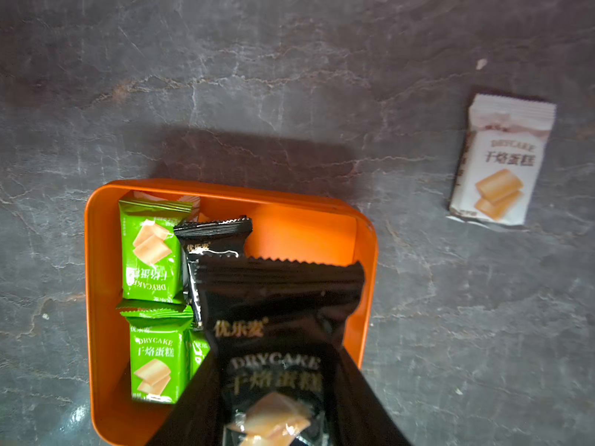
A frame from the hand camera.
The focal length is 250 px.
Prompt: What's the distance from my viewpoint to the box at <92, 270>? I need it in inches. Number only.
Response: 6.4

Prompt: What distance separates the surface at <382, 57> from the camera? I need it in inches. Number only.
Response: 7.5

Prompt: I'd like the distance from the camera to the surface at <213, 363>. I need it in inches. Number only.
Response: 3.1

